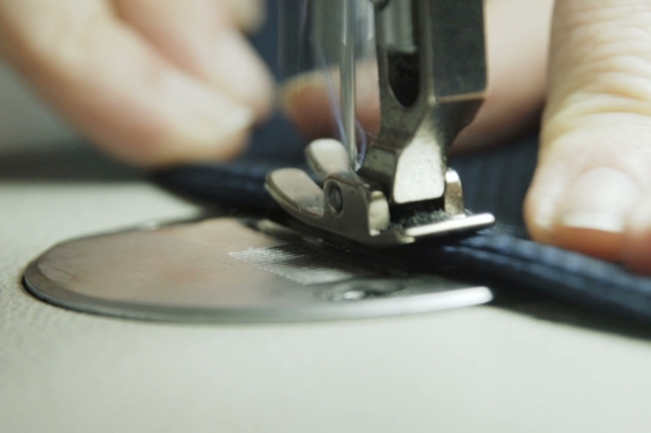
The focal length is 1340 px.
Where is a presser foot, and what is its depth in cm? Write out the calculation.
Position in the image: (365, 202)
Opposite edges: (268, 179), (488, 226)
Size in the image = √((488 - 268)² + (226 - 179)²) = 225 px
Physical size ≈ 2.8 cm
Depth = focal length × physical size / size in the image = 1340 × 2.8 / 225 = 16.7 cm
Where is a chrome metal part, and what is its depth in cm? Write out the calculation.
Position in the image: (234, 277)
Opposite edges: (29, 269), (490, 293)
Size in the image = √((490 - 29)² + (293 - 269)²) = 462 px
Physical size ≈ 5.6 cm
Depth = focal length × physical size / size in the image = 1340 × 5.6 / 462 = 16.2 cm
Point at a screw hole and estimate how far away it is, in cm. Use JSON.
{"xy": [361, 294], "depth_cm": 15.7}
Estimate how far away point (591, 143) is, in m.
0.17
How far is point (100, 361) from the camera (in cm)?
14.1
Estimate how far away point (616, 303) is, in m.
0.14
